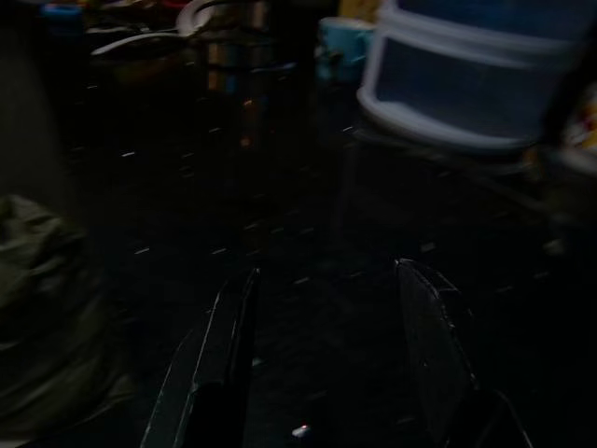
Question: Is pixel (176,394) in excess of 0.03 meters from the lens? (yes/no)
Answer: Yes.

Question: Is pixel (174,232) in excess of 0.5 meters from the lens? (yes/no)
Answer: No.

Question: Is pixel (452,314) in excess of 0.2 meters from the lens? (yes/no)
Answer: No.

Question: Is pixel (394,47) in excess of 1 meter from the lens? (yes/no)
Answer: No.

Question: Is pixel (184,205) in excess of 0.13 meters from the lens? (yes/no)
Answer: Yes.

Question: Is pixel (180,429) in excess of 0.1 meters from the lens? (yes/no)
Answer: No.

